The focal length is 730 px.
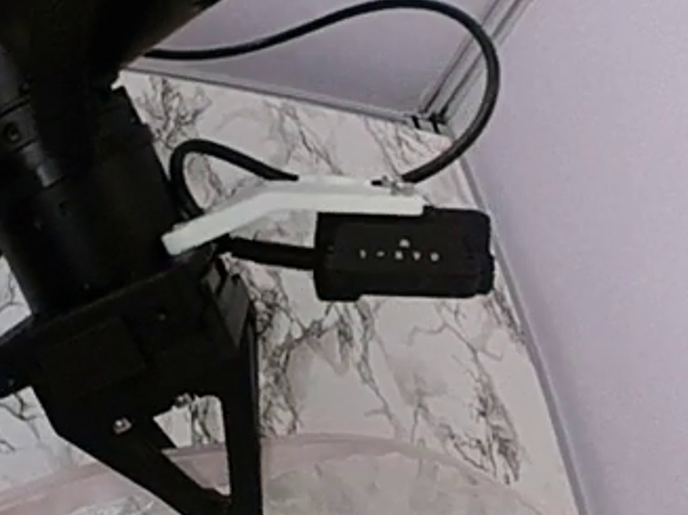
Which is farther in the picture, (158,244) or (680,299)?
(680,299)

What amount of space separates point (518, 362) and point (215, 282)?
547mm

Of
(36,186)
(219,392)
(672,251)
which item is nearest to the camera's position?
(36,186)

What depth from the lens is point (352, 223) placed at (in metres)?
0.204

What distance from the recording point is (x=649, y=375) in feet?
2.004

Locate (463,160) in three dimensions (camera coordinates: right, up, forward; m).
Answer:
(0.150, 0.120, 0.895)

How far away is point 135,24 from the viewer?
0.151 m

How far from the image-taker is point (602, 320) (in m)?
0.674

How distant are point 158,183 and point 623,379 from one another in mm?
549

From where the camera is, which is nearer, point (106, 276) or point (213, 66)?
point (106, 276)

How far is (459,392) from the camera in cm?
63.7

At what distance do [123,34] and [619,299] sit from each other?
1.961ft

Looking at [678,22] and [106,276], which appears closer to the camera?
[106,276]

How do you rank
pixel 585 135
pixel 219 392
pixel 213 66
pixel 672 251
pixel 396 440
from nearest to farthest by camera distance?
pixel 219 392 < pixel 396 440 < pixel 672 251 < pixel 585 135 < pixel 213 66

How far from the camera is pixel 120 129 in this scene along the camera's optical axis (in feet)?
0.655

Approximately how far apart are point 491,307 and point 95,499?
0.540 m

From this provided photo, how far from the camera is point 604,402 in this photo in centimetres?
65.0

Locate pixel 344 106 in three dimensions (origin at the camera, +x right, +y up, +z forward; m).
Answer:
(0.003, 0.182, 0.865)

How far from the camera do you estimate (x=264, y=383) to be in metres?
0.549

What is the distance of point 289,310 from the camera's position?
606mm

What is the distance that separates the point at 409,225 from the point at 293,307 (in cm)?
41.3

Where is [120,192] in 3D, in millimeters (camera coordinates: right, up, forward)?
(-61, 19, 194)

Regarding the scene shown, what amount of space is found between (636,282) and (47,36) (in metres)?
0.600
